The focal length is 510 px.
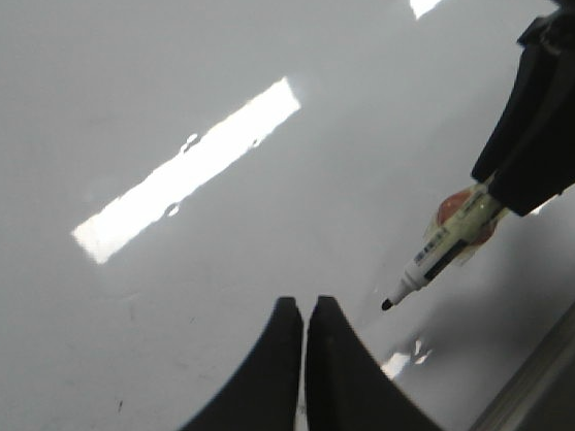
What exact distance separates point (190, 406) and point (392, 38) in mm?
311

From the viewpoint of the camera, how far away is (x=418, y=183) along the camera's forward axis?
0.351 metres

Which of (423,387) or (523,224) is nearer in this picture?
(423,387)

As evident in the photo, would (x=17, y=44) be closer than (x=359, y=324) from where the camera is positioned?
No

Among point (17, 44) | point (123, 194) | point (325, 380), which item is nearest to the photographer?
point (325, 380)

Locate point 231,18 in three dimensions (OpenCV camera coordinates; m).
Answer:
(-0.044, -0.158, 0.402)

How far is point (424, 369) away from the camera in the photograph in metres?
0.299

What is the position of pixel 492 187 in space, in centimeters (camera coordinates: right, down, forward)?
(9.4, -1.3, 23.1)

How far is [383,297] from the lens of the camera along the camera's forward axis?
31.5 centimetres

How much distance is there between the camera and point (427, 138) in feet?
1.208

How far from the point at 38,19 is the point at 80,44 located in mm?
39

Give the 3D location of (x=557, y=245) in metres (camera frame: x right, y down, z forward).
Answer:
(0.182, 0.020, 0.340)

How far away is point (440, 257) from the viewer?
0.250m

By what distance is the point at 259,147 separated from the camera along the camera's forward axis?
35.1cm

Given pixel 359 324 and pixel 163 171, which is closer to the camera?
pixel 359 324

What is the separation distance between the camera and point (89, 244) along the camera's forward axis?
0.310 metres

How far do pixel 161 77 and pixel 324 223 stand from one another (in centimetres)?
16.0

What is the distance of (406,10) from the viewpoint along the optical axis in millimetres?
426

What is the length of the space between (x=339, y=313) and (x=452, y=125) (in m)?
0.310

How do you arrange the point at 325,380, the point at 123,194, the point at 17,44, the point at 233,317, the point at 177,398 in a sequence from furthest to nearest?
1. the point at 17,44
2. the point at 123,194
3. the point at 233,317
4. the point at 177,398
5. the point at 325,380

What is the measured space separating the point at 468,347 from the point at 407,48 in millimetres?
237

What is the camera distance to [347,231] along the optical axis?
1.086ft

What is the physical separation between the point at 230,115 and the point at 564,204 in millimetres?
243
